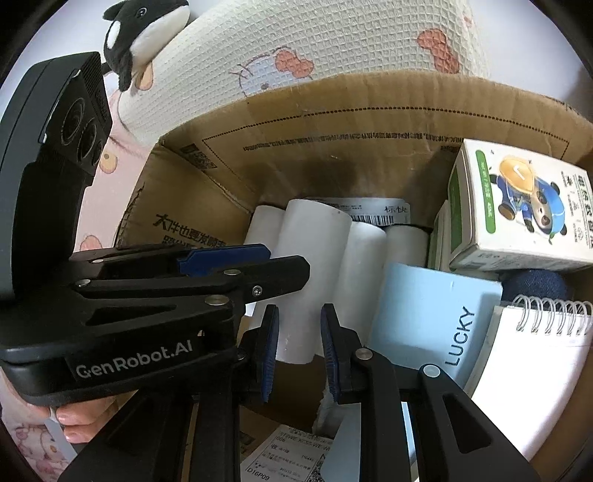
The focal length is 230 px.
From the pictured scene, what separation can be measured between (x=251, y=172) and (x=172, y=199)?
7.1 centimetres

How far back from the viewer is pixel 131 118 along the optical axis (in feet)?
0.943

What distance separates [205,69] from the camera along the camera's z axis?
0.248m

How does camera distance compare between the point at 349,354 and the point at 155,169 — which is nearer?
the point at 349,354

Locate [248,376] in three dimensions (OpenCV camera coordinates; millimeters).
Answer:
(-17, 44, 68)

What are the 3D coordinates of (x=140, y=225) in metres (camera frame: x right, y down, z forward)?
(-0.124, -0.018, 0.148)

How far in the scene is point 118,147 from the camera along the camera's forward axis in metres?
0.337

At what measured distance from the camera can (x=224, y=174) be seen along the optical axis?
18.0 centimetres

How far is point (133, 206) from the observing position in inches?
5.58

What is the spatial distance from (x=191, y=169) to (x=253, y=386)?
0.179 meters

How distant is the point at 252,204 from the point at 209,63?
0.253 m

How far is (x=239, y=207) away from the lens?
0.741 ft

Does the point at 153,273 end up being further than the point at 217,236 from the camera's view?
No

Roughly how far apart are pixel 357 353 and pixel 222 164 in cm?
16.3

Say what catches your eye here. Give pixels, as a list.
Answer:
- plush orca (141, 30)
- printed shipping label (292, 456)
- pale blue case marked LUCKY (430, 319)
- spiral notebook (530, 363)

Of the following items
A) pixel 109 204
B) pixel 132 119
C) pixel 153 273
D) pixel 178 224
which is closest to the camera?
pixel 153 273

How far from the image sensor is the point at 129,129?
1.018 feet
